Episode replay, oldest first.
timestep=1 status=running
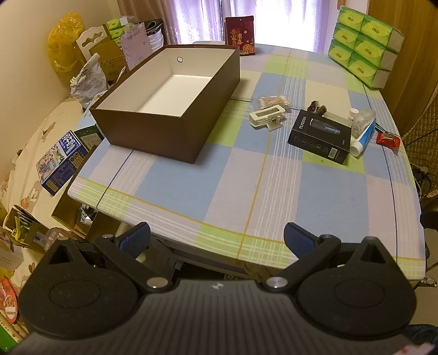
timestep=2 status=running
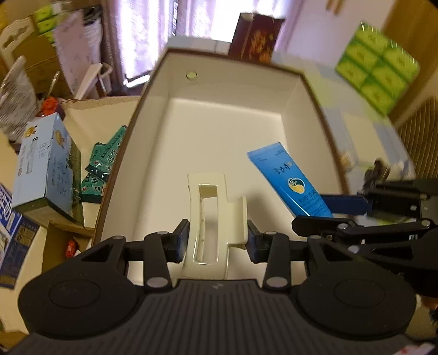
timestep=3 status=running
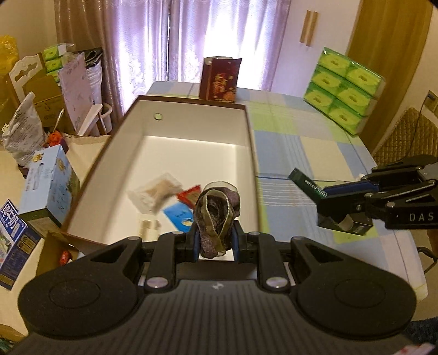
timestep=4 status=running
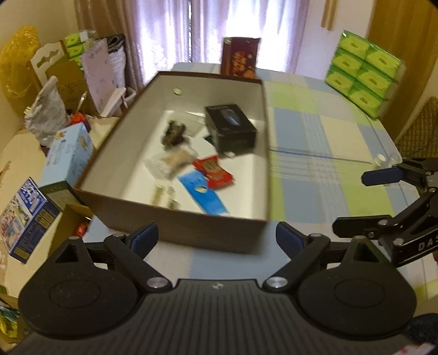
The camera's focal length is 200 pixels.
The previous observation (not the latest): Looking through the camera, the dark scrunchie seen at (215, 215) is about 5.2 inches away.
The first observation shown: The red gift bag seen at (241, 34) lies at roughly 23.8 inches from the camera.
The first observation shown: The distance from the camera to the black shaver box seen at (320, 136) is 14.5 inches.
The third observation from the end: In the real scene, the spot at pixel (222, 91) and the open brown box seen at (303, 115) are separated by 6.2 inches, point to point.
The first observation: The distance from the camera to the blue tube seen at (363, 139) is 14.6 inches.
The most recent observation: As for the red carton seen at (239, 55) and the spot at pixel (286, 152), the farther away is the red carton seen at (239, 55).
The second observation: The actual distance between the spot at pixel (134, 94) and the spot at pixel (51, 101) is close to 37.6 inches.
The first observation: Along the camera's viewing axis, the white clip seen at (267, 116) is 17.1 inches out.
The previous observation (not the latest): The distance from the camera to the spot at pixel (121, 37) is 45.8 inches.
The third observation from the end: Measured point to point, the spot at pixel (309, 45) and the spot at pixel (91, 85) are 53.1 inches apart.
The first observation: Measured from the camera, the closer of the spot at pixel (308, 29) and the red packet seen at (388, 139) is the red packet seen at (388, 139).
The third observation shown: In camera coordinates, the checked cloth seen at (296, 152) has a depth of 21.0 inches.
